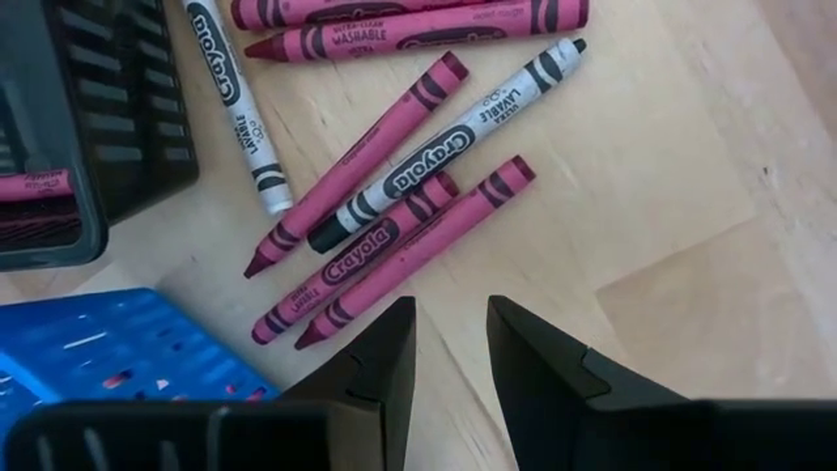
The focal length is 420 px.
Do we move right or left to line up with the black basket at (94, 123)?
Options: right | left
left
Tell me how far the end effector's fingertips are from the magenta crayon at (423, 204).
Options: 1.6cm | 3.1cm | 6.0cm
3.1cm
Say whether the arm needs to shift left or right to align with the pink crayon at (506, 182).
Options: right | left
right
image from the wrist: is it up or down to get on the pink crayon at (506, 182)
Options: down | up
up
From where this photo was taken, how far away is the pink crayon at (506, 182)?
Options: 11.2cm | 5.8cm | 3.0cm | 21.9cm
11.2cm
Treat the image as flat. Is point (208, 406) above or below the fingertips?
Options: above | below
below
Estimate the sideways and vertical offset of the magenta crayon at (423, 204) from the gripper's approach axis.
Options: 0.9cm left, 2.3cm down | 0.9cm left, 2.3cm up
0.9cm left, 2.3cm up
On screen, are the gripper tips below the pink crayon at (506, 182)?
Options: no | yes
yes
